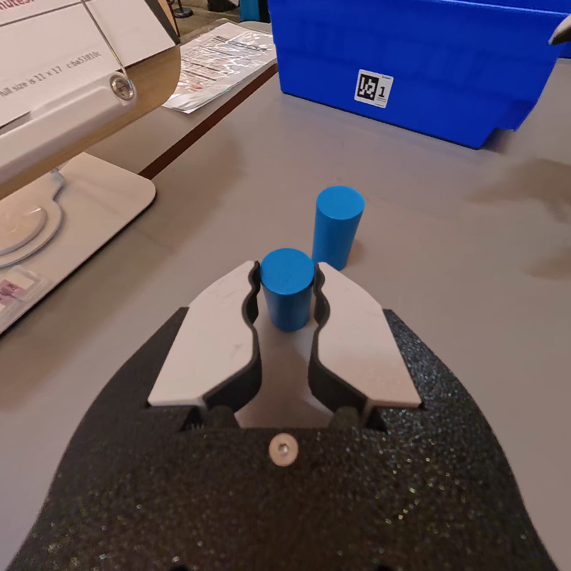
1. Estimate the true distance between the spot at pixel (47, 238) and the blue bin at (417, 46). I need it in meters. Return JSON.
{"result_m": 0.380}
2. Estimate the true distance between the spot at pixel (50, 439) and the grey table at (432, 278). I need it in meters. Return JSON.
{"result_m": 0.281}
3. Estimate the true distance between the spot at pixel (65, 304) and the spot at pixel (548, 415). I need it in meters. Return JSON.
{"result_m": 0.338}
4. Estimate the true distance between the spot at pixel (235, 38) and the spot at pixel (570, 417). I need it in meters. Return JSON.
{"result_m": 0.660}
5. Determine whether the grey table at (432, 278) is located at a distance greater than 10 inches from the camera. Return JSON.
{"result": false}
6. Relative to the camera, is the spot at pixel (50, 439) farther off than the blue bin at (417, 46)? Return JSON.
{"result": false}
